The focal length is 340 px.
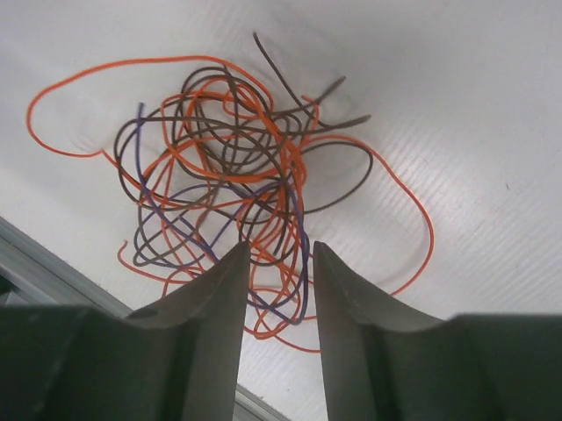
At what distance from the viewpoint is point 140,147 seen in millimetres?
222

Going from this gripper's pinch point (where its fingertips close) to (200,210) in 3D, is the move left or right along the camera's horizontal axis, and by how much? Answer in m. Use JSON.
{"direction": "left", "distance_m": 0.054}

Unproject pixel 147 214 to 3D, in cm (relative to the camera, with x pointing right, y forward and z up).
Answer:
(-9.4, 23.5, 0.1)

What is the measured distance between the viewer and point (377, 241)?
217 millimetres

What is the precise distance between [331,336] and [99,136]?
206 millimetres

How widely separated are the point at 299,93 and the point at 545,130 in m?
0.141

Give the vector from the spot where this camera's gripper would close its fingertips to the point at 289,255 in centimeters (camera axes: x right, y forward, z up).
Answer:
(0.6, 7.6, -0.9)

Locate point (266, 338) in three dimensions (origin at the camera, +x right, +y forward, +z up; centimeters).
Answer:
(-1.2, 24.5, -8.8)

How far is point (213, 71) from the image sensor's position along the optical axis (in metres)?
0.204

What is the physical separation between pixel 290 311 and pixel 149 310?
17.3 cm

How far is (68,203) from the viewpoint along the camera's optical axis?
0.792 feet

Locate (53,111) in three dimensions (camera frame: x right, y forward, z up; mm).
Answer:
(-154, 224, 70)

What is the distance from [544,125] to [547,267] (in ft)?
0.275

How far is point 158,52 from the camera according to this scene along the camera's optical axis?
205 millimetres

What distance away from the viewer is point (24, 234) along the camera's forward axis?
0.256 metres

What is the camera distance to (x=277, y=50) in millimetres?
196

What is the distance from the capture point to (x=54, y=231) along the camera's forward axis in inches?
9.87

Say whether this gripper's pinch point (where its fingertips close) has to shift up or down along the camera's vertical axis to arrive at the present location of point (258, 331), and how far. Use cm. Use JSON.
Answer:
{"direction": "down", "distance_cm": 6.7}

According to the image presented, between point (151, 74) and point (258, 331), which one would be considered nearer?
point (151, 74)

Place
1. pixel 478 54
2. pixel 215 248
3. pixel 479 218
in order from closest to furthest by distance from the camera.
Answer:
1. pixel 478 54
2. pixel 479 218
3. pixel 215 248

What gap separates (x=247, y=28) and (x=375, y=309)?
18.0cm

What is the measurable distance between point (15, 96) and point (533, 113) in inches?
12.75

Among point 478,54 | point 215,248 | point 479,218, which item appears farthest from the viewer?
point 215,248

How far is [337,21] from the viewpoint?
0.617ft

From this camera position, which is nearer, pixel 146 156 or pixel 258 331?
pixel 146 156

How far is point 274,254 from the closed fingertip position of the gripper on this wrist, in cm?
7.8
